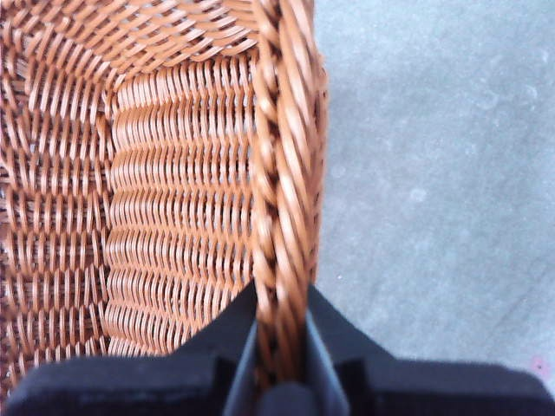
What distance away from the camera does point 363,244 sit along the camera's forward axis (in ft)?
0.93

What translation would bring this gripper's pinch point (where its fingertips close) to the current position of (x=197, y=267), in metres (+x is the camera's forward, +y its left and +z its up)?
(0.061, 0.043, -0.004)

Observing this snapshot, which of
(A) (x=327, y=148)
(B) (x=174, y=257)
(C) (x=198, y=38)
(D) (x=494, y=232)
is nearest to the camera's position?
(C) (x=198, y=38)

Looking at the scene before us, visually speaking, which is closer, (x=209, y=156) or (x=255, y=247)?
(x=255, y=247)

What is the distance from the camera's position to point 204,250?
0.630 feet

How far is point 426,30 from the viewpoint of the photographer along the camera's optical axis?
312 mm

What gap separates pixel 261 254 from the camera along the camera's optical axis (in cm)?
9.7

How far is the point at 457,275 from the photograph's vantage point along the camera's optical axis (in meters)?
0.26

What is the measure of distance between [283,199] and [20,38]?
0.576 ft

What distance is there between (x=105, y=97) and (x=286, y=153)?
0.18 m

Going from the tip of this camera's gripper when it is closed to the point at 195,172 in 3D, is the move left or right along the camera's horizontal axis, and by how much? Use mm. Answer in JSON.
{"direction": "left", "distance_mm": 45}

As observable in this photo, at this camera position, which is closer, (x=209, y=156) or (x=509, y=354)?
(x=209, y=156)

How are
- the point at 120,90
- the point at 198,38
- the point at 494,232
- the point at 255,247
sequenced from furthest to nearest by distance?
the point at 494,232
the point at 120,90
the point at 198,38
the point at 255,247

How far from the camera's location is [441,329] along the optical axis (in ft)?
0.83

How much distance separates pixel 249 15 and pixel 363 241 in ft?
0.59

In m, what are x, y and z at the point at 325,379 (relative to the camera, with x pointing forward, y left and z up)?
(0.078, -0.008, -0.034)

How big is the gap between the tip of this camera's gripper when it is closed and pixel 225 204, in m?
0.07

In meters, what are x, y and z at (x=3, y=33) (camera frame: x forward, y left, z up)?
(0.183, 0.132, 0.082)

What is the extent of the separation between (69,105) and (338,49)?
216 millimetres

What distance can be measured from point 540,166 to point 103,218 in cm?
28.4

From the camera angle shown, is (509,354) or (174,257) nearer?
(174,257)

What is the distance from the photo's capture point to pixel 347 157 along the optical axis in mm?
307

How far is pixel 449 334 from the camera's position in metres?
0.25

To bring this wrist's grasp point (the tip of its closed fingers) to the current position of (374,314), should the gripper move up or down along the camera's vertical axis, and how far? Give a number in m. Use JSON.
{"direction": "down", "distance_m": 0.048}

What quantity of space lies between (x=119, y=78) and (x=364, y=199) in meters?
0.18

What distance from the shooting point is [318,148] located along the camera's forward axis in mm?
111

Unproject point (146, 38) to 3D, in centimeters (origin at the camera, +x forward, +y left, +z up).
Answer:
(19.1, 6.7, 8.2)
